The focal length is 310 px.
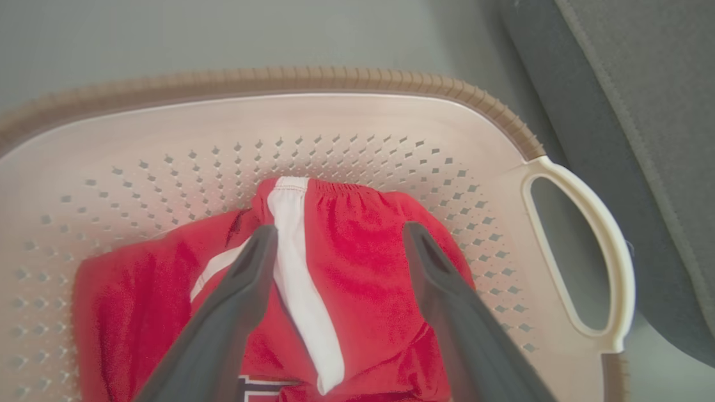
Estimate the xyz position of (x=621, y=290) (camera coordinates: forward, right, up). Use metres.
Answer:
(0.161, 0.138, -0.047)

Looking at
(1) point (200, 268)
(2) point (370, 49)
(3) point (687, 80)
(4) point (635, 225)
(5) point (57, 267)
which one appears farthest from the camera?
(2) point (370, 49)

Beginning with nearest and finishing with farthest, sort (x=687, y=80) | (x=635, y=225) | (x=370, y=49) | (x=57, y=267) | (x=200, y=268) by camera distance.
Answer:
(x=57, y=267) → (x=200, y=268) → (x=687, y=80) → (x=635, y=225) → (x=370, y=49)

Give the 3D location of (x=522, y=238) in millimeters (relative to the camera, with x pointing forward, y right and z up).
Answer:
(207, 109, -24)

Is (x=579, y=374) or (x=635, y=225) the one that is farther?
(x=635, y=225)

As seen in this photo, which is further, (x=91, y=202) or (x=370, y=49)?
(x=370, y=49)

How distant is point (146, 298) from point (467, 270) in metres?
0.22

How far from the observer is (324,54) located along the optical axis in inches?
14.26

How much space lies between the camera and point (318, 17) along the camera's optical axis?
14.78 inches

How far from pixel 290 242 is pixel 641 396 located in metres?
0.47

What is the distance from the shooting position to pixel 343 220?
0.20m

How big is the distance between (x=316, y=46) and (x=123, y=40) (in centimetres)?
19.6

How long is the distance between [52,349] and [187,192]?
0.351 feet

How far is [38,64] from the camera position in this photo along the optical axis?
25.7 centimetres

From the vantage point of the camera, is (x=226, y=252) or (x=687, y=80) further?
(x=687, y=80)

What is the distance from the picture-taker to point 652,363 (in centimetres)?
38.4

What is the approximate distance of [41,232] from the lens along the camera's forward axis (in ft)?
0.45

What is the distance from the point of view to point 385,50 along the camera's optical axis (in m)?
0.40

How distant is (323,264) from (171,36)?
28.9 centimetres

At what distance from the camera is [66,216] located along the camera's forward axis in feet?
0.49

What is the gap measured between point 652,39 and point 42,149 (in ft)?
1.41

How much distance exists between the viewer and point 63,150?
0.12 m

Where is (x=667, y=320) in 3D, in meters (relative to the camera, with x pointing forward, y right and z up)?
(0.302, 0.312, -0.120)
